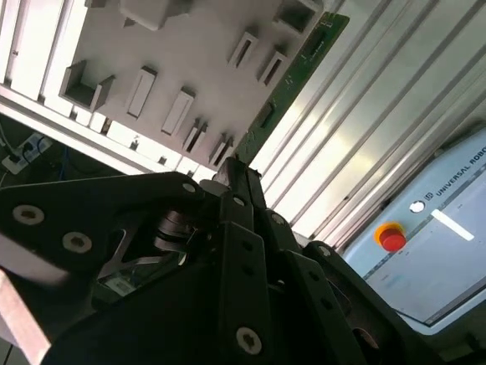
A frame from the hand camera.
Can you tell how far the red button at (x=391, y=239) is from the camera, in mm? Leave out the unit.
412

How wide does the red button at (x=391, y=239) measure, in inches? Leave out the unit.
1.2

